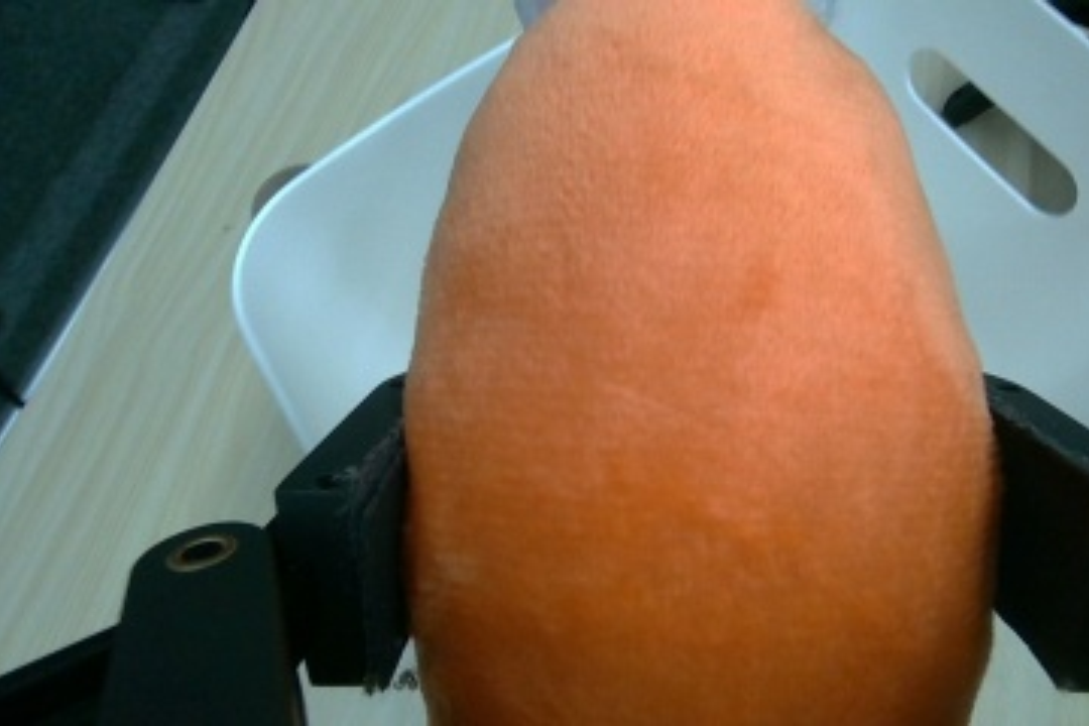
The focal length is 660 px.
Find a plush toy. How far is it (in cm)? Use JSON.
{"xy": [703, 458], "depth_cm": 6.2}
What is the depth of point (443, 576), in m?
0.07
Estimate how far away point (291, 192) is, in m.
0.18
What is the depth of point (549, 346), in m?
0.07
